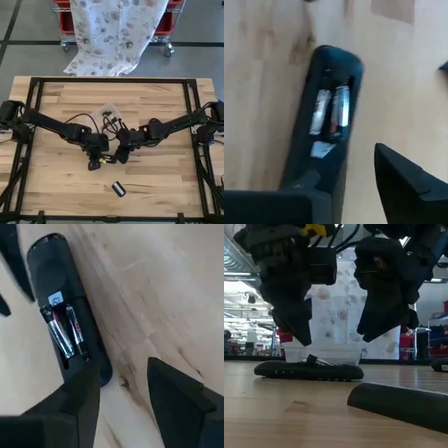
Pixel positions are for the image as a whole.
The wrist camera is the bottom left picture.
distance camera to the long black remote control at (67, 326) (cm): 16.6
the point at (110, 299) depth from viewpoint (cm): 18.0
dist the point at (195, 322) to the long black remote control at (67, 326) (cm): 9.3
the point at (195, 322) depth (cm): 15.7
